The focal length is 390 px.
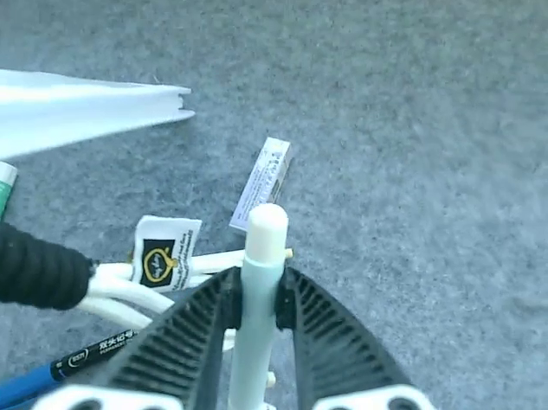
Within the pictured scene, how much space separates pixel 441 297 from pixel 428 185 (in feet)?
0.21

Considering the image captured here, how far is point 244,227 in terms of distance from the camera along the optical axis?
217 mm

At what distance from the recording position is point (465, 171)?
231mm

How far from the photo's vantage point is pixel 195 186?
0.25 metres

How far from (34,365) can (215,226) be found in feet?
0.41

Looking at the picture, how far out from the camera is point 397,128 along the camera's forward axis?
246mm

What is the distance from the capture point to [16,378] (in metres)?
0.21

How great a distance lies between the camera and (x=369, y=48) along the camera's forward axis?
26.9 cm

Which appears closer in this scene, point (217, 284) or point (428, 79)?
point (217, 284)

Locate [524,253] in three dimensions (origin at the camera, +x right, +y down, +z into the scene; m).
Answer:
(0.136, 0.027, 0.210)

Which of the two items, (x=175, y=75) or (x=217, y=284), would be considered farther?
(x=175, y=75)

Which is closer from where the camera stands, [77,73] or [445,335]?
[445,335]

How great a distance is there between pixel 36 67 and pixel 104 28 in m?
0.06

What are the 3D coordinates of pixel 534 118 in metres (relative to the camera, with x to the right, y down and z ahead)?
(0.161, -0.053, 0.238)

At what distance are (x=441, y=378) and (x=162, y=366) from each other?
0.532ft

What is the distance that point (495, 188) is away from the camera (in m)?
0.23

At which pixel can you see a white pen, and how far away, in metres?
(267,231), 0.114 metres

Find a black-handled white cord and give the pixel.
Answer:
(126, 287)

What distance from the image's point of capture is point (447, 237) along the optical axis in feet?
0.72
